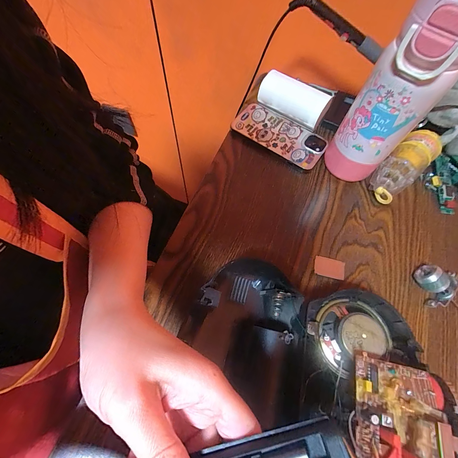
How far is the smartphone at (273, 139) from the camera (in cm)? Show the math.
Opposite edges: (238, 114), (319, 158)
True span parallel to the image plane ≈ 14.5 cm
Span in the image = √((319 - 238)² + (158 - 114)²) = 92 px
Focal length ≈ 240 px
Depth = focal length × true span / span in the image = 240 × 14.5 / 92 = 37.8 cm
